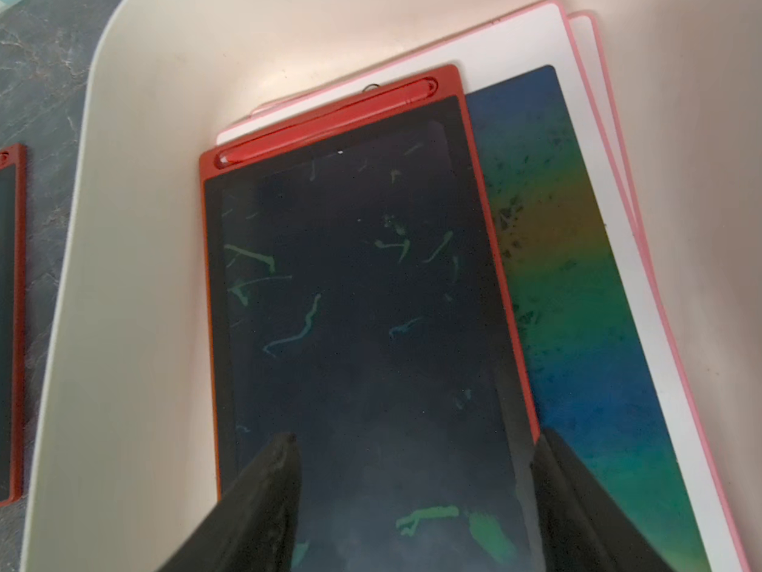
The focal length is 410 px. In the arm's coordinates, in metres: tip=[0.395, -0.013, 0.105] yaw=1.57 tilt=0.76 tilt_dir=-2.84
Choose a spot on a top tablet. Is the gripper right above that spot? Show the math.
Top tablet: pixel (370, 320)
Where the gripper would land: (469, 416)
Error right in the picture: about -0.042 m
Error up in the picture: about 0.035 m
Picture right, in the arm's axes = (cos(yaw), sin(yaw)) = (cos(1.57), sin(1.57)) = (0.001, 1.000)
Picture up, in the arm's axes = (-sin(yaw), cos(yaw)) = (-1.000, 0.001)
Move = error right * picture right + error up * picture up = -0.042 * (0.001, 1.000) + 0.035 * (-1.000, 0.001) = (-0.035, -0.042) m
Goal = tip + move = (0.395, -0.013) + (-0.035, -0.042) = (0.360, -0.055) m
Distance to move = sqrt((-0.035)^2 + (-0.042)^2) = 0.055 m
Lined up (within 0.02 m)? 0.055 >= 0.02, so no
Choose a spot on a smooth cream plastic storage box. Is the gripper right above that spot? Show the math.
Smooth cream plastic storage box: pixel (129, 287)
Where the gripper would land: (469, 416)
Error right in the picture: about -0.142 m
Error up in the picture: about 0.047 m
Picture right, in the arm's axes = (cos(yaw), sin(yaw)) = (cos(1.57), sin(1.57)) = (0.001, 1.000)
Picture up, in the arm's axes = (-sin(yaw), cos(yaw)) = (-1.000, 0.001)
Move = error right * picture right + error up * picture up = -0.142 * (0.001, 1.000) + 0.047 * (-1.000, 0.001) = (-0.047, -0.142) m
Goal = tip + move = (0.395, -0.013) + (-0.047, -0.142) = (0.348, -0.155) m
Distance to move = sqrt((-0.047)^2 + (-0.142)^2) = 0.150 m
Lined up (within 0.02 m)? 0.150 >= 0.02, so no
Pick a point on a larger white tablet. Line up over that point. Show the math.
Larger white tablet: pixel (581, 84)
Where the gripper would land: (469, 416)
Error right in the picture: about 0.052 m
Error up in the picture: about 0.126 m
Picture right, in the arm's axes = (cos(yaw), sin(yaw)) = (cos(1.57), sin(1.57)) = (0.001, 1.000)
Picture up, in the arm's axes = (-sin(yaw), cos(yaw)) = (-1.000, 0.001)
Move = error right * picture right + error up * picture up = 0.052 * (0.001, 1.000) + 0.126 * (-1.000, 0.001) = (-0.126, 0.052) m
Goal = tip + move = (0.395, -0.013) + (-0.126, 0.052) = (0.269, 0.039) m
Distance to move = sqrt((-0.126)^2 + 0.052^2) = 0.136 m
Lined up to begin with (within 0.02 m)? 0.136 >= 0.02, so no
